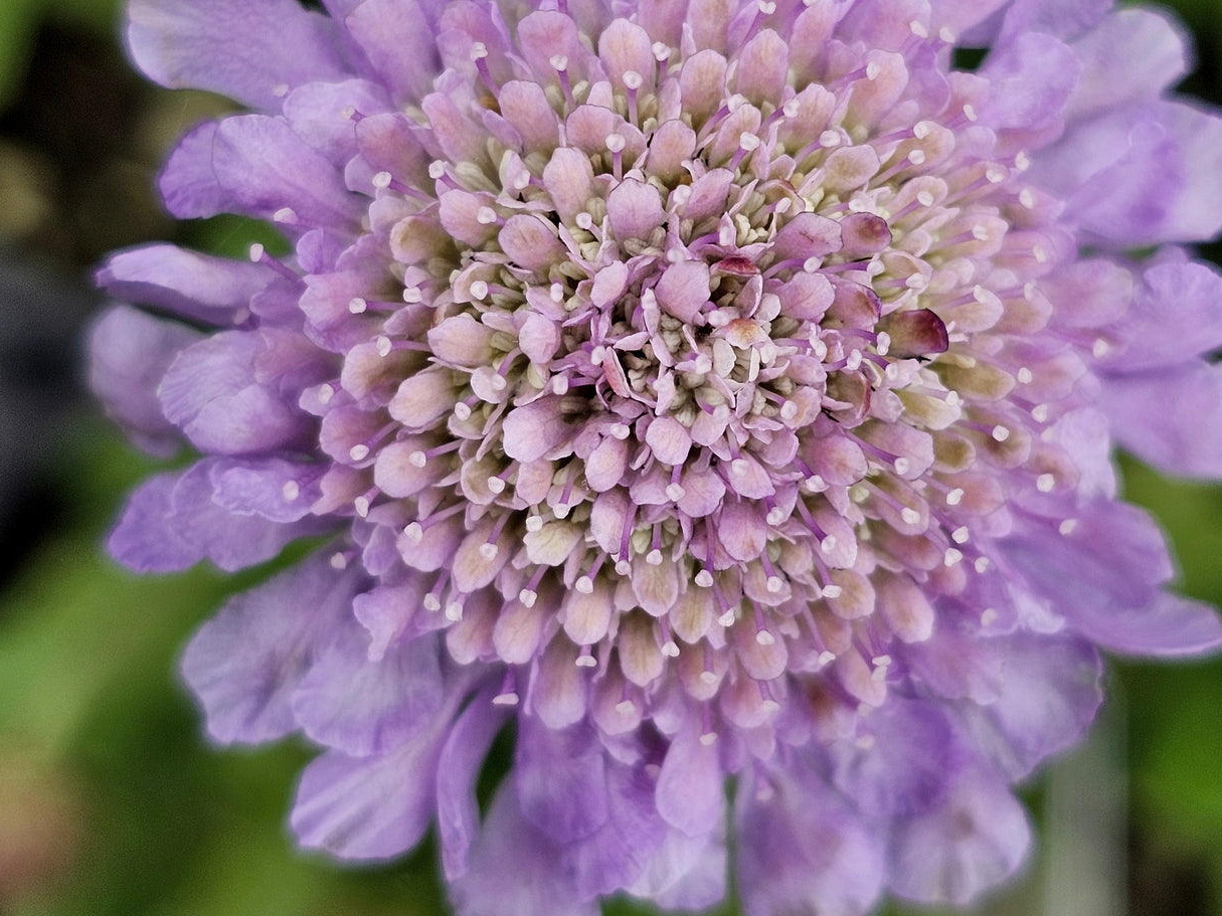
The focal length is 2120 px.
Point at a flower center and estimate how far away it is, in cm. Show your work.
Position in the image: (696, 365)
Edge pixels: (330, 449), (1034, 286)
Apparent size = sqrt((1034 - 330)**2 + (449 - 286)**2) = 723 px
Physical size ~ 2.9 cm
Depth = focal length * physical size / apparent size = 2120 * 2.9 / 723 = 8.5 cm
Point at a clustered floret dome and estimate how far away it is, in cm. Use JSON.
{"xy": [674, 332], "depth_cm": 8.3}
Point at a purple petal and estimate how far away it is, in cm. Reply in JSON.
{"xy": [1115, 583], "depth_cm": 9.0}
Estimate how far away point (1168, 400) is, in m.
0.093
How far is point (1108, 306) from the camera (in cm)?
8.8
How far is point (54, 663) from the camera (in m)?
0.115
